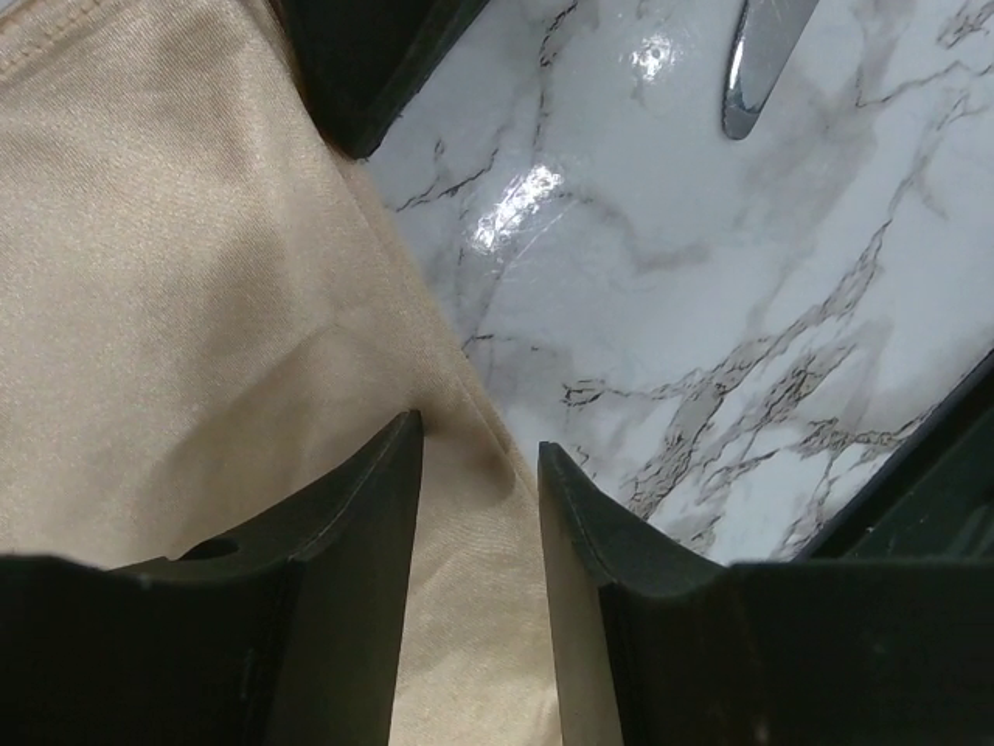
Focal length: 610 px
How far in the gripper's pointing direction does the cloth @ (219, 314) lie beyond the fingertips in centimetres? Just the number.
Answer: 1.7
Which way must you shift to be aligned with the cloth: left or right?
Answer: left
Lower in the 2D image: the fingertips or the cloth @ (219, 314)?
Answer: the fingertips
